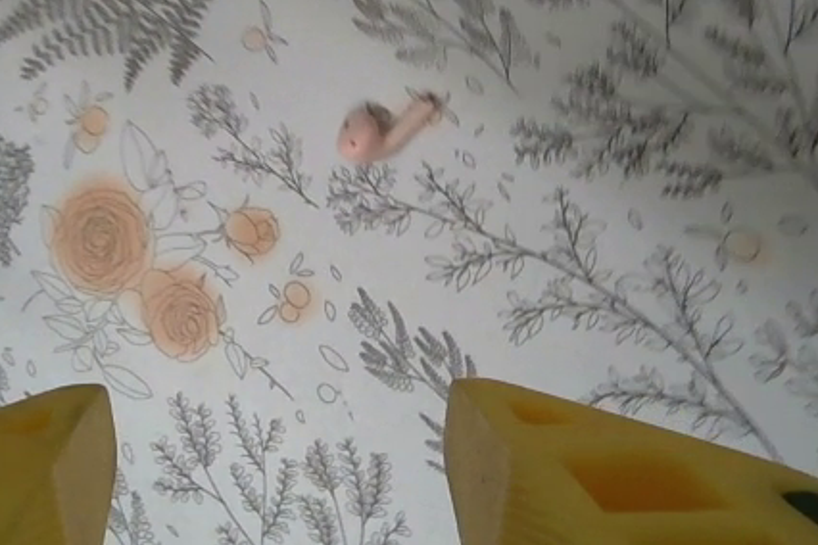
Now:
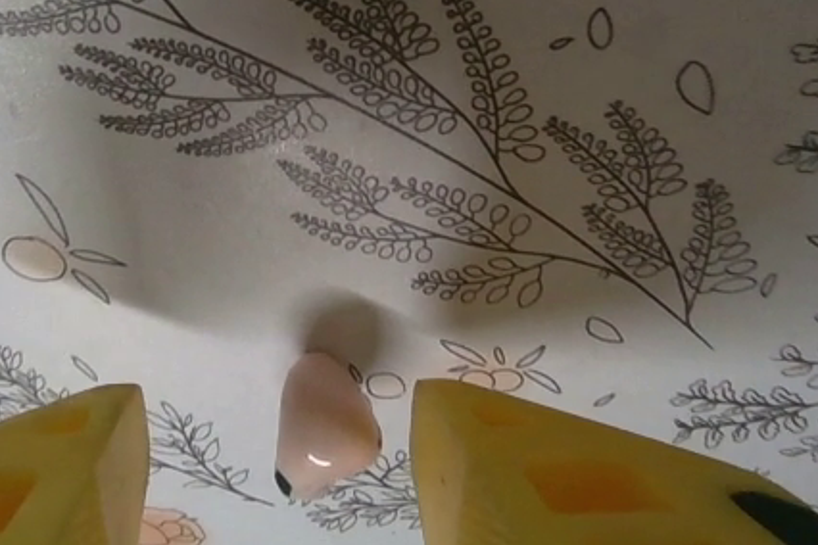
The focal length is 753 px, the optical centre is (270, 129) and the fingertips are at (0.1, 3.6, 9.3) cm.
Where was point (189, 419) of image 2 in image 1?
[291, 136]
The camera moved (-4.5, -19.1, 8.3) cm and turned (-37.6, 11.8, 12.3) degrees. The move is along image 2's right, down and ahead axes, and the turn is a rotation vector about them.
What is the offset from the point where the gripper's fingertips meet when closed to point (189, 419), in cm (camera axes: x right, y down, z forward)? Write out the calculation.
In image 1: (291, 136)
Lens distortion: small
Corrected for the turn = (291, 136) rotated by (37.6, -11.8, -12.3) degrees = (51, -429)
Parallax in y = -429 - 419 = -848 px
Pixels from centre = -429 - 129 = -558 px
Depth = (focal length * move down - pixels from centre * move ahead) / parallax = (753 * (-19.1) - (-558) * 8.3) / (-848) = (-14382.3 - (-4631.4)) / (-848) = -9750.9 / (-848) = 11.5 cm
Right of the camera = (x - centre x) * depth / focal length = (189 - 270) * 11.5 / 753 = -1.2 cm
Down from the camera = (y - centre y) * depth / focal length = (419 - 129) * 11.5 / 753 = 4.4 cm
From the fingertips = (right, down, depth) - fingertips = (-1.2, 4.4, 11.5) - (0.1, 3.6, 9.3) = (-1.3, 0.8, 2.2) cm
If I closed now, would that point be between the fingertips? no
